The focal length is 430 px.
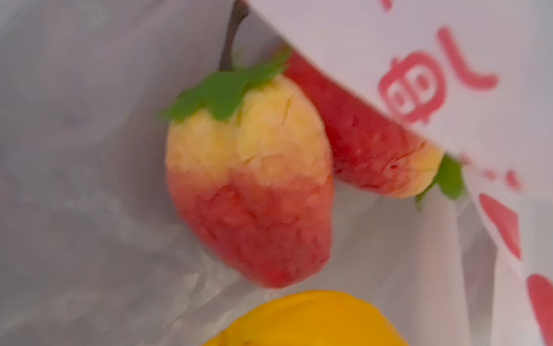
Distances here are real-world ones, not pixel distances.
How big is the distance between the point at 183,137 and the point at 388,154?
6.7 cm

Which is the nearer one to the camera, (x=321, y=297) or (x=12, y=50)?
(x=321, y=297)

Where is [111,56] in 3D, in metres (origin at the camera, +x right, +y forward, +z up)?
(-0.053, 0.142, 0.034)

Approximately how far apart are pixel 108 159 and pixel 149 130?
1.6cm

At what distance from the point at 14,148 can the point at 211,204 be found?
6.1 centimetres

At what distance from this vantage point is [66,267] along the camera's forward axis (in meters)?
0.134

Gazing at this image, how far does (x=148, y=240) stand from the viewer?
5.76 inches

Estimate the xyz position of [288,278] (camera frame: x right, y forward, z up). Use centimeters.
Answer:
(0.4, 13.8, -3.2)

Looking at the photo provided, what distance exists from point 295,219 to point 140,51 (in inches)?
2.91

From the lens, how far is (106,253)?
0.459ft

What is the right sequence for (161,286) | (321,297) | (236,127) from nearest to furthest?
(321,297) → (236,127) → (161,286)

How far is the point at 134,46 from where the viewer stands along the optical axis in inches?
5.73

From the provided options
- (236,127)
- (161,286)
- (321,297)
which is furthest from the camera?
(161,286)

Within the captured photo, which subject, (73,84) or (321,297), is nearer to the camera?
(321,297)

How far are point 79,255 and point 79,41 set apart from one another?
0.063 m

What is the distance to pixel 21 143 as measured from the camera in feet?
0.424

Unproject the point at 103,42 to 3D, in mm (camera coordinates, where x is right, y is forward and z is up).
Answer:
(-55, 141, 38)

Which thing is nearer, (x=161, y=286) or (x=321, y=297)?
(x=321, y=297)

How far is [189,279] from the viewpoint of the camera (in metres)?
0.153

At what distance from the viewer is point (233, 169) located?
0.120 metres

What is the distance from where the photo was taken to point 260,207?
0.123m

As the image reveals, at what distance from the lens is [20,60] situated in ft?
0.425

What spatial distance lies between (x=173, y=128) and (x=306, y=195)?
0.043 metres
